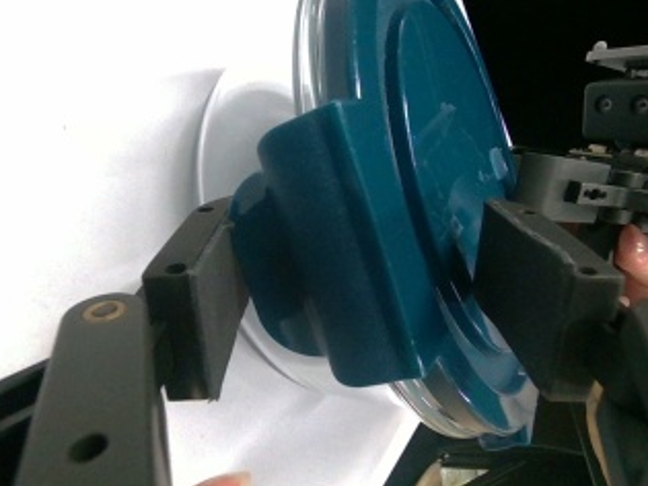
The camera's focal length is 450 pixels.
(1) Say whether the surface at (422, 246) is located less than 200mm from the camera that shot this. Return a boolean.
Solution: true
(2) Say whether the surface at (73, 139) is located less than 50mm from the camera that shot this. Return a boolean.
Solution: false
(3) Say whether the surface at (190, 155) is located less than 300mm from the camera that shot this. Return a boolean.
Solution: true
(4) Say whether the surface at (233, 108) is located less than 70mm from the camera that shot this. Return a boolean.
Solution: false
(5) Say whether the surface at (87, 159) is located less than 50mm from the camera that shot this. Return a boolean.
Solution: false
